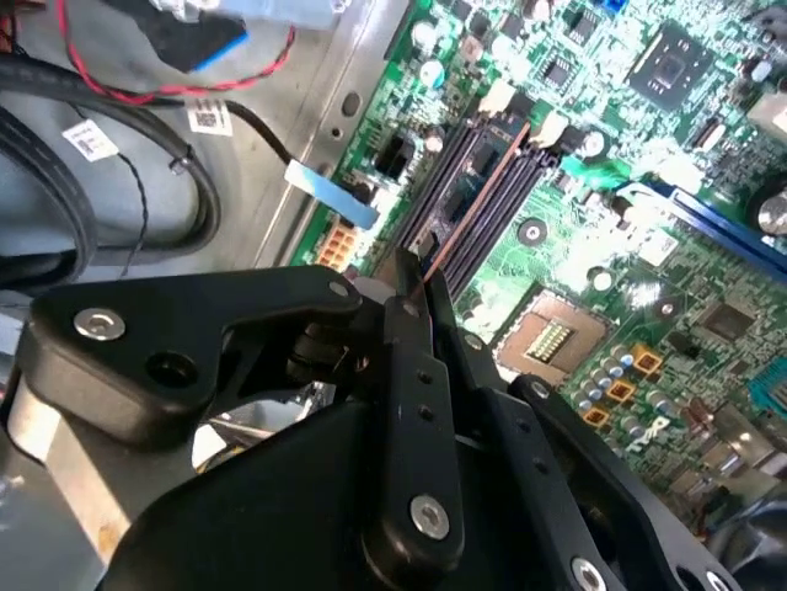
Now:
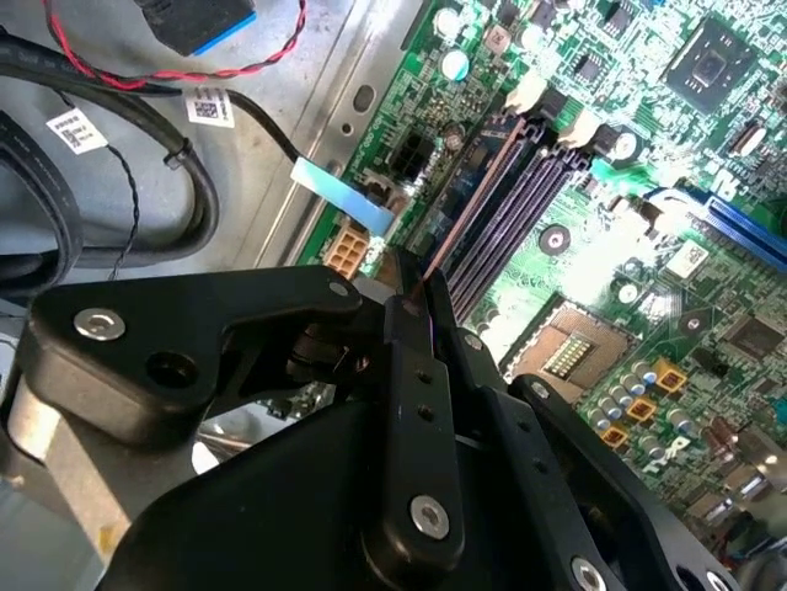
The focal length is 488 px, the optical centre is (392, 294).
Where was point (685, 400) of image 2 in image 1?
[663, 382]
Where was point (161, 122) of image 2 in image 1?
[166, 131]
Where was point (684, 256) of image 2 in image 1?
[655, 245]
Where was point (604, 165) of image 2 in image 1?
[575, 162]
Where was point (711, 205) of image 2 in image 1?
[675, 197]
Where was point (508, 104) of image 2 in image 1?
[481, 108]
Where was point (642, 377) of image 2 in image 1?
[620, 360]
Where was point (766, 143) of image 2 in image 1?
[727, 138]
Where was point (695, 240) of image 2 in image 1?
[665, 230]
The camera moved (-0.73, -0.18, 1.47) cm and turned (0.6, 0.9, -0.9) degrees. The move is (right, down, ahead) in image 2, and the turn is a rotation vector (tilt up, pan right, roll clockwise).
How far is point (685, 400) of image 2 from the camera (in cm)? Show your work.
Match in image 1: (663, 382)
Lens distortion: small
With the camera's turn undone = (663, 382) rotated by (-0.6, -0.9, 0.9) degrees = (652, 391)
Disparity in x = 652 − 685 = -33 px
Pixels from centre = 652 − 392 = 260 px
Depth = (focal length × move right − pixels from centre × move ahead) / disparity = (488 × (-0.73) − 260 × 1.47) / (-33) = (-356.24 − 382.2) / (-33) = -738.44 / (-33) = 22.4 cm
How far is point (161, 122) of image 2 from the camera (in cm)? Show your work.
Match in image 1: (166, 131)
Lens distortion: small
With the camera's turn undone = (166, 131) rotated by (-0.6, -0.9, 0.9) degrees = (160, 132)
Disparity in y = 132 − 122 = 10 px
Pixels from centre = 132 − 294 = -162 px
Depth = (focal length × move down − pixels from centre × move ahead) / disparity = (488 × (-0.18) − (-162) × 1.47) / 10 = (-87.84 − (-238.14)) / 10 = 150.3 / 10 = 15.0 cm
